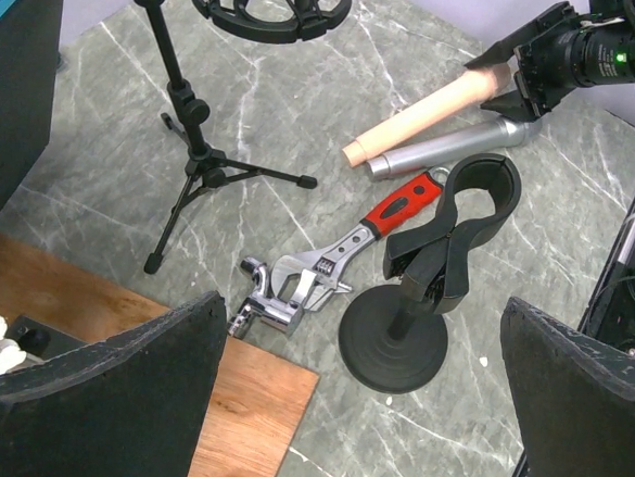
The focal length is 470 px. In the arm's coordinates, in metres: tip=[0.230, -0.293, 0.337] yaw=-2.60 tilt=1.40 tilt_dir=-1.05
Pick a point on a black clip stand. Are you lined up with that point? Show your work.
Black clip stand: at (391, 327)
Going straight down, the gripper lands at: (324, 438)
Offset right in the picture ≈ 0.055 m
Offset up in the picture ≈ 0.098 m
Picture right, in the arm's axes = (cos(yaw), sin(yaw)) = (cos(-2.60), sin(-2.60)) = (-0.857, -0.516)
Picture up, in the arm's axes = (-sin(yaw), cos(yaw)) = (0.516, -0.857)
Move = offset right · picture right + offset up · picture up = 0.055 · (-0.857, -0.516) + 0.098 · (0.516, -0.857) = (0.003, -0.112) m
Target = tip + move = (0.230, -0.293) + (0.003, -0.112) = (0.233, -0.405) m
Length of the move = √(0.003² + (-0.112)²) = 0.112 m
Lined up (within 0.02 m)? 0.112 ≥ 0.02, so no
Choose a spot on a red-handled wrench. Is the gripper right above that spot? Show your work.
Red-handled wrench: at (327, 261)
Going straight down, the gripper lands at: (324, 438)
Offset right in the picture ≈ -0.010 m
Offset up in the picture ≈ 0.171 m
Picture right, in the arm's axes = (cos(yaw), sin(yaw)) = (cos(-2.60), sin(-2.60)) = (-0.857, -0.516)
Picture up, in the arm's axes = (-sin(yaw), cos(yaw)) = (0.516, -0.857)
Move = offset right · picture right + offset up · picture up = -0.010 · (-0.857, -0.516) + 0.171 · (0.516, -0.857) = (0.097, -0.141) m
Target = tip + move = (0.230, -0.293) + (0.097, -0.141) = (0.327, -0.434) m
Length of the move = √(0.097² + (-0.141)²) = 0.171 m
Lined up (within 0.02 m)? 0.171 ≥ 0.02, so no
